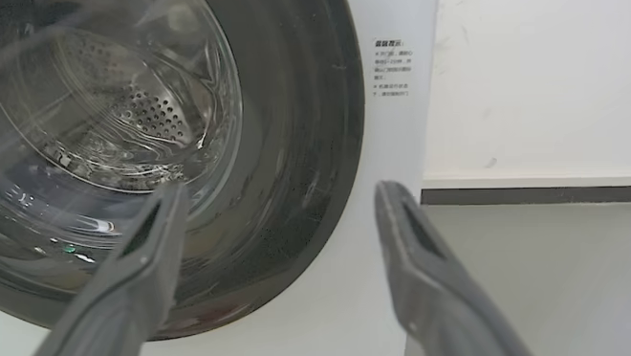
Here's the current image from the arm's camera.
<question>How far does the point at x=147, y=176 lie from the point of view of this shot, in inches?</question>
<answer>19.4 in</answer>
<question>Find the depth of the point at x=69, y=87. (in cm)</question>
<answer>45.6 cm</answer>
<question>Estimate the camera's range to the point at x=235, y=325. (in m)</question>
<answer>0.521 m</answer>
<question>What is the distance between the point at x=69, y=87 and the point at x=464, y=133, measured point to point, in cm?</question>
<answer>80.4 cm</answer>
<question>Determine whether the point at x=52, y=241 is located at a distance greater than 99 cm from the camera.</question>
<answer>no</answer>
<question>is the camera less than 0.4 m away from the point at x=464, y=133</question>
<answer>no</answer>
